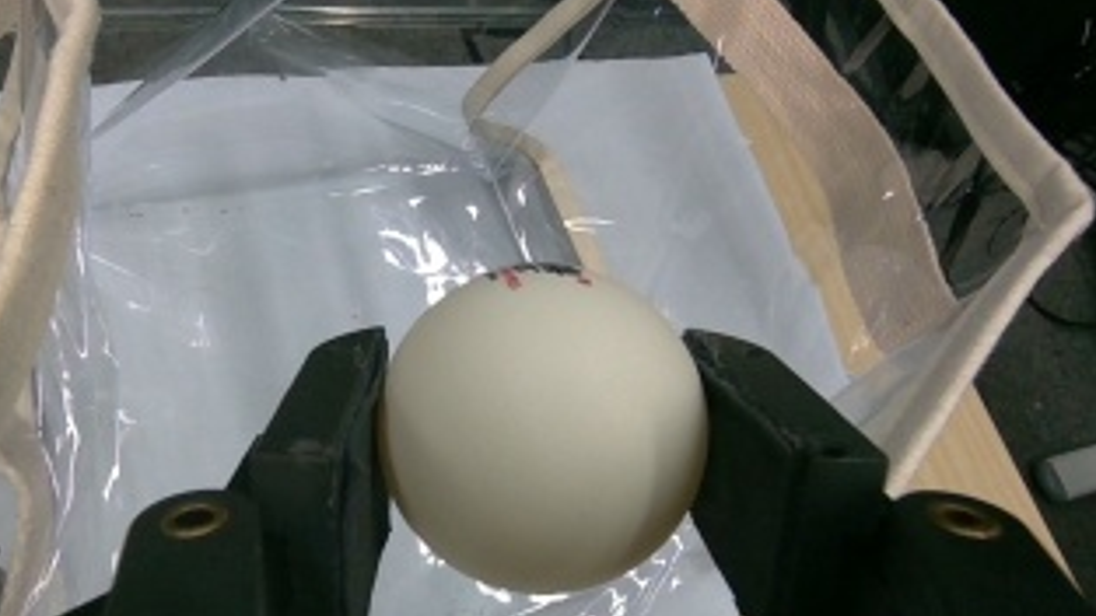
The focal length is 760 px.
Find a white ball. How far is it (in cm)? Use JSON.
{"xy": [540, 411], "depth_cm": 8.1}
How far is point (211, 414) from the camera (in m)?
0.293
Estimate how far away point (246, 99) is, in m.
0.347
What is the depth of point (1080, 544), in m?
1.162
